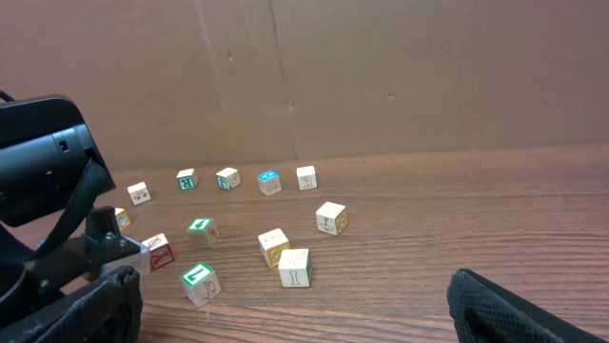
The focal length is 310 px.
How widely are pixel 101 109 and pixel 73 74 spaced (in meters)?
0.091

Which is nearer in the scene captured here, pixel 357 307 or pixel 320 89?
pixel 357 307

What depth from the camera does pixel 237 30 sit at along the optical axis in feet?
1.878

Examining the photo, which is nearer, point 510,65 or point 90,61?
point 510,65

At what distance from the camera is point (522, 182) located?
0.451 m

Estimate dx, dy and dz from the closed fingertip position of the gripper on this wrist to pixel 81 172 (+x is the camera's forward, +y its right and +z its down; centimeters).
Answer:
(10.0, -14.0, -3.3)

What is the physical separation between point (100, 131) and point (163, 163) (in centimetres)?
17.8

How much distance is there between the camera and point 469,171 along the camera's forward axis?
0.504 meters

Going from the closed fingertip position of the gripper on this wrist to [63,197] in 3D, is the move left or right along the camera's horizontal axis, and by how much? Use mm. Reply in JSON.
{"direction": "left", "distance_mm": 152}

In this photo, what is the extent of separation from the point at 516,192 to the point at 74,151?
507 millimetres

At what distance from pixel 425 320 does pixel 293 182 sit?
33.5 cm

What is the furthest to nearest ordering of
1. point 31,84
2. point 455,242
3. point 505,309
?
point 31,84 → point 455,242 → point 505,309

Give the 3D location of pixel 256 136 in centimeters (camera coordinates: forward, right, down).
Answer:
(66.2, -9.7, -7.1)

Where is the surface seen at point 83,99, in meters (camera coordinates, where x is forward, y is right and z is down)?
(0.724, -0.518, -0.167)

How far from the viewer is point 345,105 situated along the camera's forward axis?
1.942 ft

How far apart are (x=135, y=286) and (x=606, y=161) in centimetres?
63.8

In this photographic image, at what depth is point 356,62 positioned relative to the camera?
554 mm

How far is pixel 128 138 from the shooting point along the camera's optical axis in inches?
29.27

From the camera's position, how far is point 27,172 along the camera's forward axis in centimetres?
17.6

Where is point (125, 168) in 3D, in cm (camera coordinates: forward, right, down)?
(78.7, -45.3, -0.5)

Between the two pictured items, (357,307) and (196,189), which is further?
(196,189)

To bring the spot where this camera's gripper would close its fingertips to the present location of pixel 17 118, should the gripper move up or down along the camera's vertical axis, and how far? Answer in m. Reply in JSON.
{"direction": "up", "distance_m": 0.064}

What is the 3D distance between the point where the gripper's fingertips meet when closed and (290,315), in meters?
0.239

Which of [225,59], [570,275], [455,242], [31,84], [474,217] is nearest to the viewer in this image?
[570,275]

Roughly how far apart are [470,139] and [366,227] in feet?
1.001

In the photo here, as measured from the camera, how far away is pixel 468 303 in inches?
3.35

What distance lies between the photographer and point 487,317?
77mm
